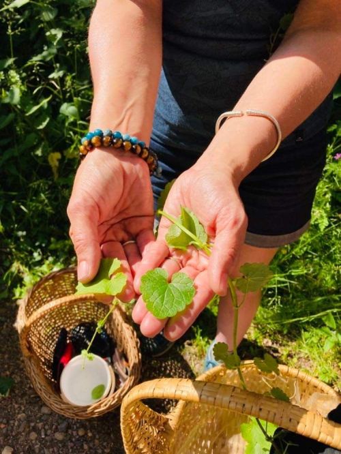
### Does the silver bangle surpass 0.03 m in width?
[A] No
[B] Yes
[B] Yes

### Give the depth of the silver bangle relative to the camera.
[A] 0.755 m
[B] 1.501 m
[A] 0.755 m

### how far away is the leafy plant sprig seen at x=104, y=287 from the silver bangle seen at x=254, y=114
[A] 0.392 m
[B] 0.239 m
[C] 0.146 m
[B] 0.239 m

